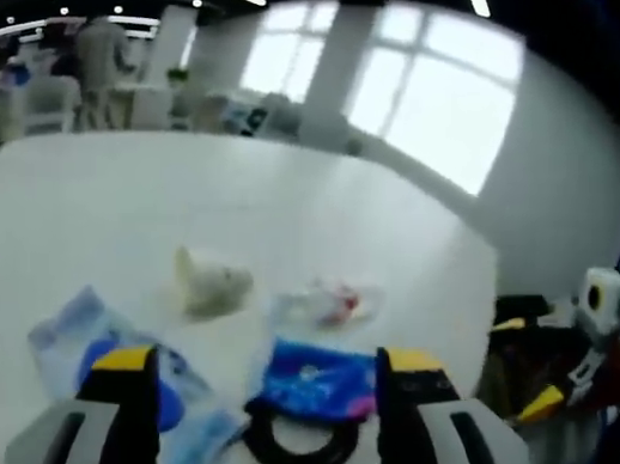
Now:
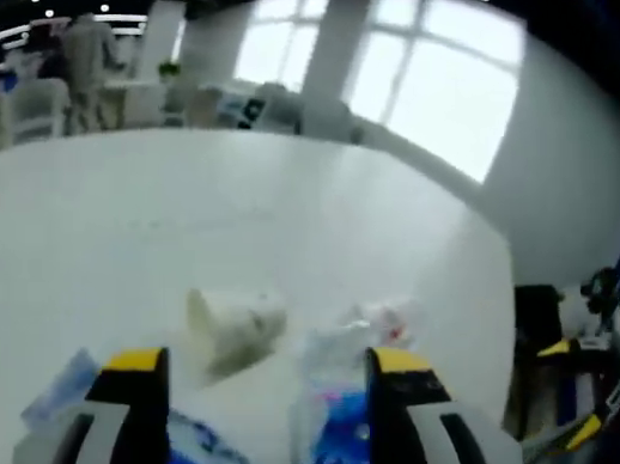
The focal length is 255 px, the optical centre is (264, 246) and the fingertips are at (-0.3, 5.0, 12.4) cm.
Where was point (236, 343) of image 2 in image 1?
[209, 292]
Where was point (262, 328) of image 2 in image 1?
[230, 279]
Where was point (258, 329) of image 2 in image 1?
[227, 280]
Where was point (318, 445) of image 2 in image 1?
[275, 383]
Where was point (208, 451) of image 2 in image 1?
[177, 374]
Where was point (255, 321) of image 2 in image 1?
[226, 274]
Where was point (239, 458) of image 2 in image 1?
[201, 382]
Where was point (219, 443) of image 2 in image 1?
[187, 368]
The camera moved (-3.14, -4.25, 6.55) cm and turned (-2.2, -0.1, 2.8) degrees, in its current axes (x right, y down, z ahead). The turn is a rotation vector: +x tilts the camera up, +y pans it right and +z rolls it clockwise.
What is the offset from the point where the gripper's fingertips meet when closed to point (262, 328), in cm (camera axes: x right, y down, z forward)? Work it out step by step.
Match in image 1: (230, 279)
Lens distortion: small
With the camera's turn undone = (230, 279) rotated by (2.2, 0.1, -2.8) degrees = (232, 271)
Shift in y = 271 − 328 = -57 px
Pixels from centre = 271 − 246 = 25 px
Depth = (focal length × move down − pixels from centre × move ahead) / shift = (255 × (-4.25) − 25 × 6.55) / (-57) = (-1083.75 − 163.75) / (-57) = -1247.5 / (-57) = 21.9 cm
Right of the camera ≈ -0.2 cm
Down from the camera ≈ 7.3 cm
Offset = (right, down, depth) − fingertips = (-0.2, 7.3, 21.9) − (-0.3, 5.0, 12.4) = (0.1, 2.3, 9.5) cm
If I closed now, would that point be between the fingertips? no
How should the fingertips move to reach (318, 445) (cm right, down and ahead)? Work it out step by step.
Match in image 1: (275, 383)
Lens distortion: too large to triangulate
Depth ≈ 14.5 cm
Right of the camera ≈ 4.1 cm
Down from the camera ≈ 15.0 cm
Offset = (right, down, depth) − fingertips = (4.1, 15.0, 14.5) − (-0.3, 5.0, 12.4) = (4.4, 10.0, 2.1) cm
If I closed now, would that point be between the fingertips? no
